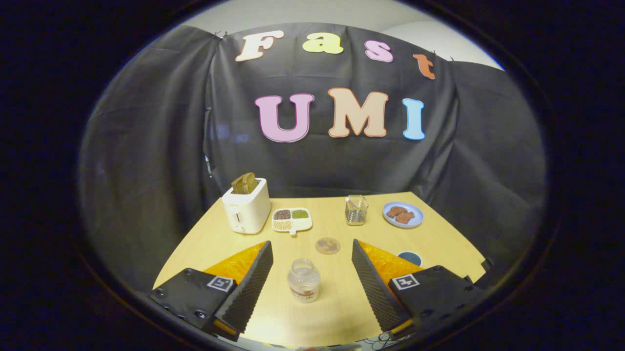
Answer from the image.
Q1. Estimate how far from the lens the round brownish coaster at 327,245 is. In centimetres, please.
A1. 48.7 cm

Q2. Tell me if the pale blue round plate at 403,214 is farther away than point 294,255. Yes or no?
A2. yes

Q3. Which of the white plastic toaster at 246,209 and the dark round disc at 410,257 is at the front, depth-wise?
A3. the dark round disc

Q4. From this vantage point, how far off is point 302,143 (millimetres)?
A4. 838 mm

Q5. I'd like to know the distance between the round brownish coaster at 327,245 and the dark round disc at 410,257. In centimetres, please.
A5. 26.6 cm

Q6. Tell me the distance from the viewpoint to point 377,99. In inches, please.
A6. 29.7 in

